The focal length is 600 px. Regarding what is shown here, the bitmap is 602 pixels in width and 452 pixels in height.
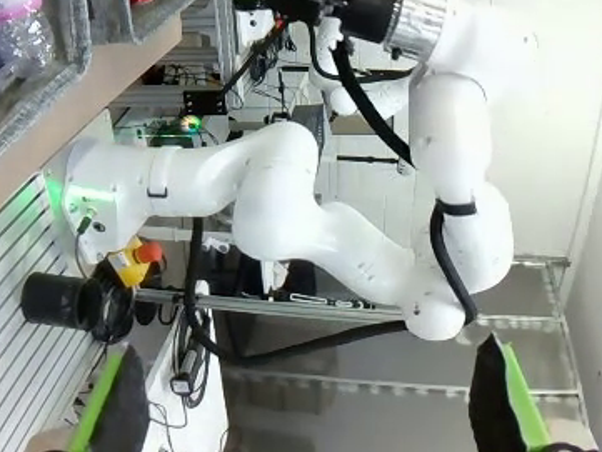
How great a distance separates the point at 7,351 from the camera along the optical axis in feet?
2.64

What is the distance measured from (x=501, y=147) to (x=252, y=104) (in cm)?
190.1

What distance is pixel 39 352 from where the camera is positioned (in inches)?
35.08

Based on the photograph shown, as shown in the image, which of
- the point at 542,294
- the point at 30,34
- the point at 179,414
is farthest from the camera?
the point at 542,294

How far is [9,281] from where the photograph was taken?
800 millimetres

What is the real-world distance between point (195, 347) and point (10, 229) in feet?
1.98

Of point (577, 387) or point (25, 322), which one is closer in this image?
point (25, 322)

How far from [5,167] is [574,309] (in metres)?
3.84

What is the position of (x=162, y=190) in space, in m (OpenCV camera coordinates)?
(-0.210, -0.053, 0.904)

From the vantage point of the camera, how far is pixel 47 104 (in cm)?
50.6

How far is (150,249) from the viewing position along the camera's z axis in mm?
1096

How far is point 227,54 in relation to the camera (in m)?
1.89

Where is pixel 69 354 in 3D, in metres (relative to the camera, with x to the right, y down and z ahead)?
(-0.398, 0.225, 0.979)

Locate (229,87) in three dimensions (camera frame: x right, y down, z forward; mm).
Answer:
(-233, -452, 1934)

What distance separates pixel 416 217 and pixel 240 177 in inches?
123.23

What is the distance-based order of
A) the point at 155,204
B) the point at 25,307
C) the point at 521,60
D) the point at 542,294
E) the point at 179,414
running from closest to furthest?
the point at 521,60 → the point at 25,307 → the point at 155,204 → the point at 179,414 → the point at 542,294

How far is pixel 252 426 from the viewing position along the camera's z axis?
311.0 centimetres

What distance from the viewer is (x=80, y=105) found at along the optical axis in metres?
0.70

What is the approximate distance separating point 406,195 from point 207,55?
1.97 meters

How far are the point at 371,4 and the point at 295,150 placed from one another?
32.9 centimetres

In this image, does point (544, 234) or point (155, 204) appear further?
point (544, 234)

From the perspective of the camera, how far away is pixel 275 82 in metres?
2.47
